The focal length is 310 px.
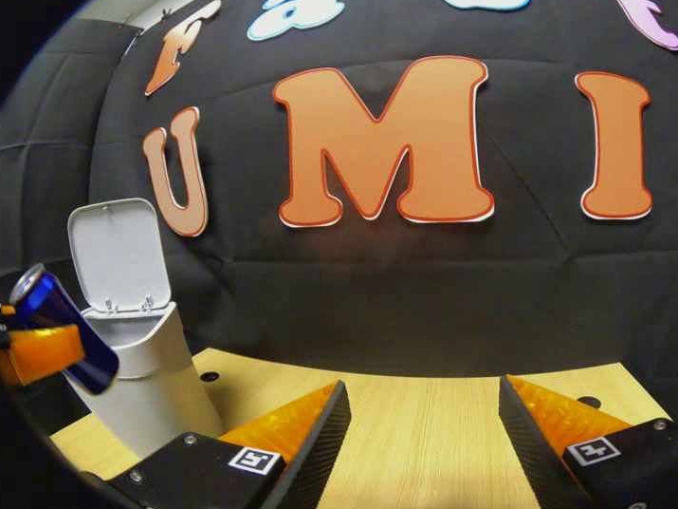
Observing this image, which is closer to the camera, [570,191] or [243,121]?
[570,191]

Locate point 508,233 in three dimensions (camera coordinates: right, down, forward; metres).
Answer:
(0.255, -0.037, 0.406)

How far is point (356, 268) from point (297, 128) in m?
0.29

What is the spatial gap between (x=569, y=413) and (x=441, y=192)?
0.39 metres

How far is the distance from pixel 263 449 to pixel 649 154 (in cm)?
62.0

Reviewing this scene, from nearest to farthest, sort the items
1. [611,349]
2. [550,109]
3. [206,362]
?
[550,109]
[611,349]
[206,362]

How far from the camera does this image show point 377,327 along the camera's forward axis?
0.55 meters

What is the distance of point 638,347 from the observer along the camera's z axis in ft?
1.19

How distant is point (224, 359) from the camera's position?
2.390 ft

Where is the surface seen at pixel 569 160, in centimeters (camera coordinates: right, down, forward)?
(33.7, -16.6, 33.7)

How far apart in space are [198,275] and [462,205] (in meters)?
0.59

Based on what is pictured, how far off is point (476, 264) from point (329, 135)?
13.15 inches

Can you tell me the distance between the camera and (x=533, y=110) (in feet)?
1.10

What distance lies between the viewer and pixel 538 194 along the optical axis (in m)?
0.37

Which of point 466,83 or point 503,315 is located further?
point 503,315

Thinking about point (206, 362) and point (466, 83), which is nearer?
point (466, 83)

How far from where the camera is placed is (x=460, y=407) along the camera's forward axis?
446mm

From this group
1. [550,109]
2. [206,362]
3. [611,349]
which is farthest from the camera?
[206,362]

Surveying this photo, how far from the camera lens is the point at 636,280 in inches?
13.32

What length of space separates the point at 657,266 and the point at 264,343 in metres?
0.85

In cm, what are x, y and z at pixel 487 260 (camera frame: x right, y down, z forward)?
(23.1, 1.2, 43.2)

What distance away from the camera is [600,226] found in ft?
1.13

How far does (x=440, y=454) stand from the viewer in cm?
34.4
